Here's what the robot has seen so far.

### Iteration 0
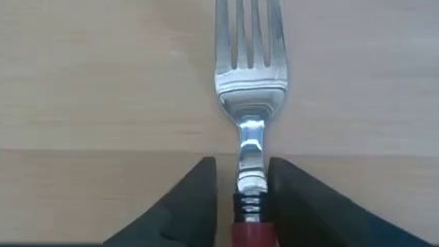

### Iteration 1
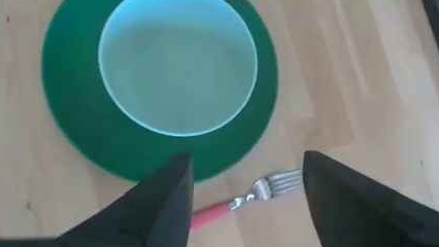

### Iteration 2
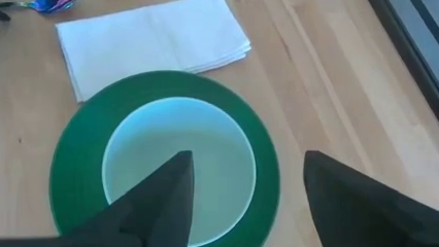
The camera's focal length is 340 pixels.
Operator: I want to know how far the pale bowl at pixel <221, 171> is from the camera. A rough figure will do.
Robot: roughly 39cm
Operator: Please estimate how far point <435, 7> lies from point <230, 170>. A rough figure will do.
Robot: roughly 214cm
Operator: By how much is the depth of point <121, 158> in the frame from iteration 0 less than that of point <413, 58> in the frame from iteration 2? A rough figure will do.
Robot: 42cm
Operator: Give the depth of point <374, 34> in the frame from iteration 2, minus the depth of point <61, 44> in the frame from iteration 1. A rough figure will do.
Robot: 23cm
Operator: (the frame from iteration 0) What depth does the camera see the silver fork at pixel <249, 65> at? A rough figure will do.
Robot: roughly 12cm
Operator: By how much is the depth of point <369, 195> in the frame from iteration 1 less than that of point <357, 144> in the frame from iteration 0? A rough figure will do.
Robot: 3cm
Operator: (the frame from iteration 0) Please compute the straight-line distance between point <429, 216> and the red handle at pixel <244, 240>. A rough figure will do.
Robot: roughly 5cm
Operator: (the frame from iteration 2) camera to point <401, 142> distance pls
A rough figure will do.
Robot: roughly 49cm
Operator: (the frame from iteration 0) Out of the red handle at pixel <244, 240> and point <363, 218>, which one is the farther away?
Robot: the red handle at pixel <244, 240>
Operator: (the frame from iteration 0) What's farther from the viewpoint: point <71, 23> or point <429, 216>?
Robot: point <71, 23>
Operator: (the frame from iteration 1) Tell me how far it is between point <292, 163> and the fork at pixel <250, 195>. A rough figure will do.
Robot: roughly 7cm
